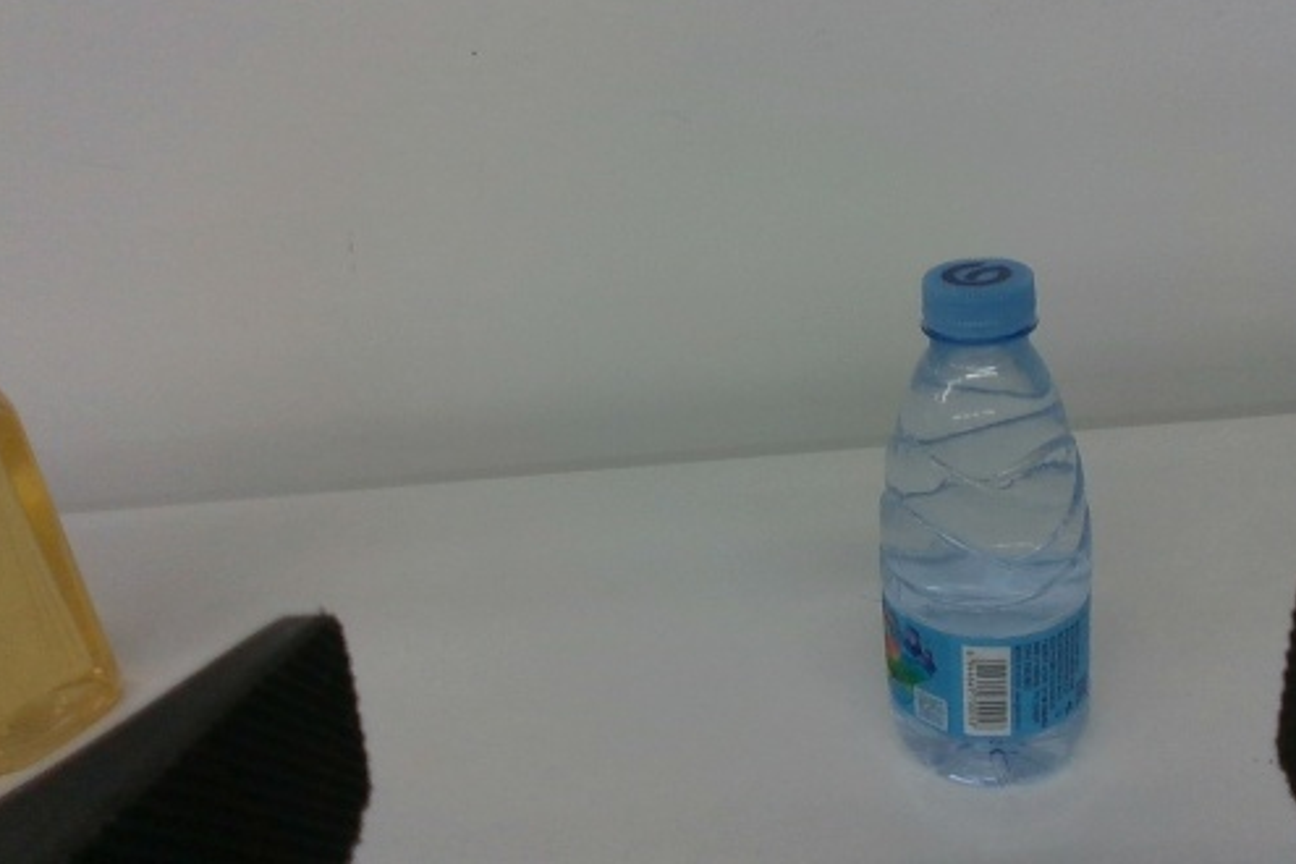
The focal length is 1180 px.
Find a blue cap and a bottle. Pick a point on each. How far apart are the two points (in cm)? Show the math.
Blue cap: pixel (975, 289), depth ≈ 31.2 cm
Bottle: pixel (985, 564), depth ≈ 33.2 cm
Difference in the image plane ≈ 7.6 cm
Depth difference = 33.2 − 31.2 = 2.0 cm
Total distance = √(difference in the image plane² + depth difference²) = √(7.6² + 2.0²) = 7.9 cm
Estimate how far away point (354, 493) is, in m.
0.60
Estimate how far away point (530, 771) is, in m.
0.40
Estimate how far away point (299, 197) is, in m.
0.61
